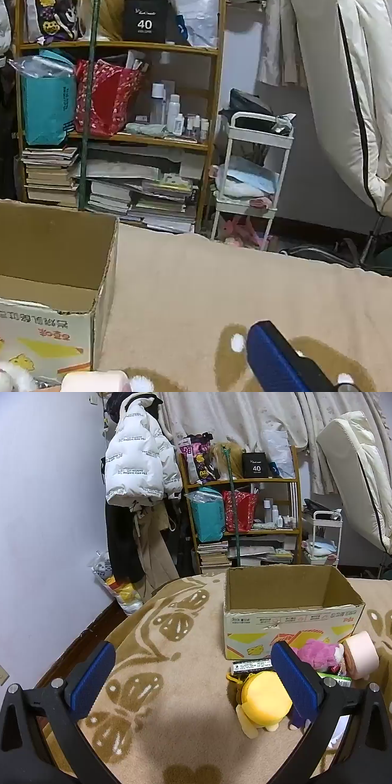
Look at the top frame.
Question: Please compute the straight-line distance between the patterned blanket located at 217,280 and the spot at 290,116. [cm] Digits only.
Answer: 65.3

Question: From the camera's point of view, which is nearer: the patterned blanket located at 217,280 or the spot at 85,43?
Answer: patterned blanket located at 217,280

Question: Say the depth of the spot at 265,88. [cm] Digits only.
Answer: 127.6

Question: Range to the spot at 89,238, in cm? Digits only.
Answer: 33.8

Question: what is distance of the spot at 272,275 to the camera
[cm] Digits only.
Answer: 48.4

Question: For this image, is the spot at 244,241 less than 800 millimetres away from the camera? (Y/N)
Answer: N.

